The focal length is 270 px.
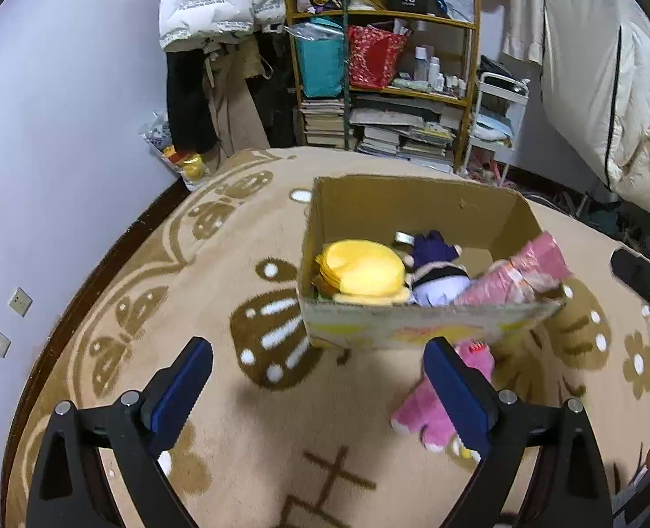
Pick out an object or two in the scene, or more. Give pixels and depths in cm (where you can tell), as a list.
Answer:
- yellow plush (360, 273): 22.3 cm
- pink plush toy (433, 406): 19.9 cm
- beige patterned rug (216, 258): 35.1 cm
- cardboard box (411, 328): 22.0 cm
- wooden shelf (384, 14)
- pink wrapped roll (518, 273): 19.6 cm

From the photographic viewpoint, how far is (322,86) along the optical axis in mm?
875

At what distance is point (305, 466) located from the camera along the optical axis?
202 mm

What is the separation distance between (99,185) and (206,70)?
609 mm

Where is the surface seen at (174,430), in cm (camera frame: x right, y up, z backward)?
(-4.8, -5.3, -6.6)

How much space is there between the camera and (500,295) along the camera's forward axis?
0.20 meters

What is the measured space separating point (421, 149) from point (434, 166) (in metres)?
0.09

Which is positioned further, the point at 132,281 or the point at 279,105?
the point at 279,105

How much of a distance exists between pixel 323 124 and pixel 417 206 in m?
0.88

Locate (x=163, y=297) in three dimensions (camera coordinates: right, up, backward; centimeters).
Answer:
(-21.3, -4.4, -31.6)

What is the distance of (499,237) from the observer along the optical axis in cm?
30.8

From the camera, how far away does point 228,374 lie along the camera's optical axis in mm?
259

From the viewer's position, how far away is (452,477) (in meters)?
0.18

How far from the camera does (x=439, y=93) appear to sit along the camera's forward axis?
83.1 cm

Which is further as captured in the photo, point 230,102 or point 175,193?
point 175,193

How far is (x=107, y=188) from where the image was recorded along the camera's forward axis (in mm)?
816

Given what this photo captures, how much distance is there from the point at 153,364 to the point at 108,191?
3.203 ft

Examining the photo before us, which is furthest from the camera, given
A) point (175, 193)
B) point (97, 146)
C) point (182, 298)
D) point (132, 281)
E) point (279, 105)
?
point (175, 193)
